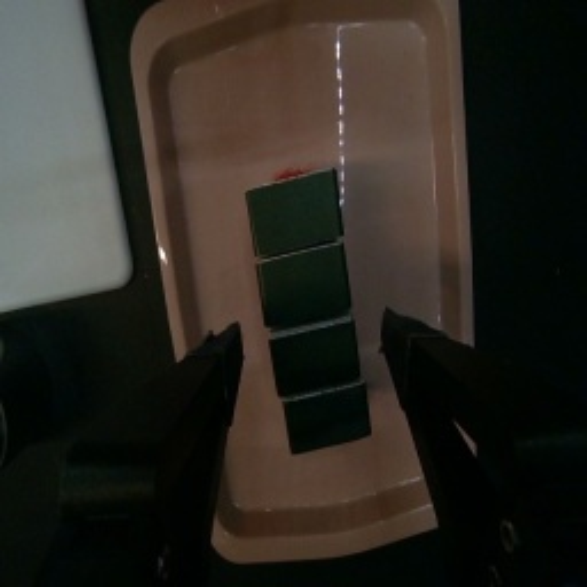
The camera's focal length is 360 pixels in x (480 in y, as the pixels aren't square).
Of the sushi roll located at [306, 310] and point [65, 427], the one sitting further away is point [65, 427].
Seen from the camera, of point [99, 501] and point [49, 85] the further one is point [49, 85].
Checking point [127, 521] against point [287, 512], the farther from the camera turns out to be point [287, 512].
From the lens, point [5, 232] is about 18.9 cm away.
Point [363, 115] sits 19.1 cm from the camera.
